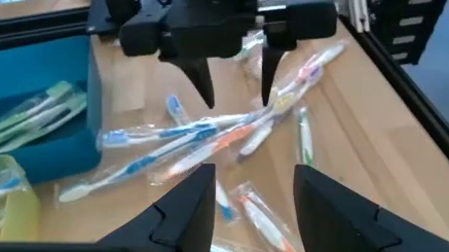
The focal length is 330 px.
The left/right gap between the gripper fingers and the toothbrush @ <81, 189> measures 16.6 cm to the left.
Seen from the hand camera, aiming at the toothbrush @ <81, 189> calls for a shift down.
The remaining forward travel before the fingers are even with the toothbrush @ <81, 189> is 21.9 cm.
